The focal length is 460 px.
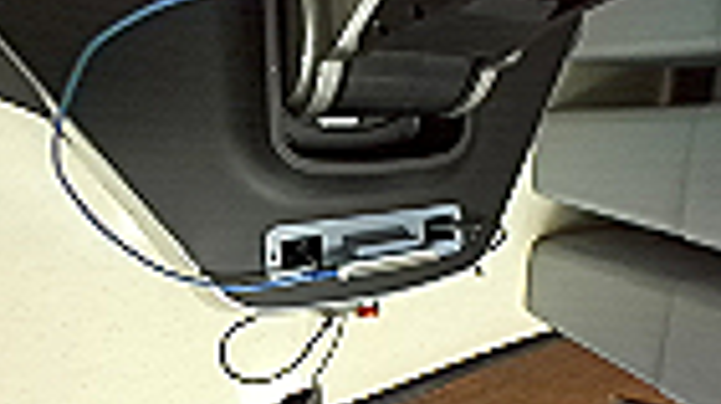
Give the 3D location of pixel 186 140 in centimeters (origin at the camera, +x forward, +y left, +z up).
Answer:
(37.6, 13.7, 4.9)

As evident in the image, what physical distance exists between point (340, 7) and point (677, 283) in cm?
78.8

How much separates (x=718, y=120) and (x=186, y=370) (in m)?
0.927

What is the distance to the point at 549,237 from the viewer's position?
1.068 metres

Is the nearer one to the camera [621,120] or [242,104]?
[242,104]

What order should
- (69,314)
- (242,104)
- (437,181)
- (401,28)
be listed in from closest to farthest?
1. (401,28)
2. (242,104)
3. (437,181)
4. (69,314)

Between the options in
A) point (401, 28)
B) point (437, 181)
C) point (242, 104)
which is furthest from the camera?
point (437, 181)

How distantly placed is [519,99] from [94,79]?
0.425 m

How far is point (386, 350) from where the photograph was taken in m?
0.921

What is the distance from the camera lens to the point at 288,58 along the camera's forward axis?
0.356m

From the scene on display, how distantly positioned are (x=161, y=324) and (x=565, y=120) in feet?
2.788

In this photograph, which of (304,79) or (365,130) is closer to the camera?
(304,79)

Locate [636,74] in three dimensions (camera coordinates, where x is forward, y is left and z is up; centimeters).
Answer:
(113.3, -69.1, 32.1)

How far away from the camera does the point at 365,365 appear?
906mm

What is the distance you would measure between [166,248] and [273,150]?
12.0cm

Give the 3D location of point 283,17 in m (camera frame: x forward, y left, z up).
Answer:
(0.357, 0.058, 0.140)

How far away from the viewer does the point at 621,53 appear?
0.857 metres

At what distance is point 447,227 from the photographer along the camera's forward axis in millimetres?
504

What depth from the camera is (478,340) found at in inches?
41.21

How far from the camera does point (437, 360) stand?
99.8 centimetres

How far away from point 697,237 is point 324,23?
0.725 metres

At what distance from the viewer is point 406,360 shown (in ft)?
3.133

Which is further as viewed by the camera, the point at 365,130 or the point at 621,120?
the point at 621,120
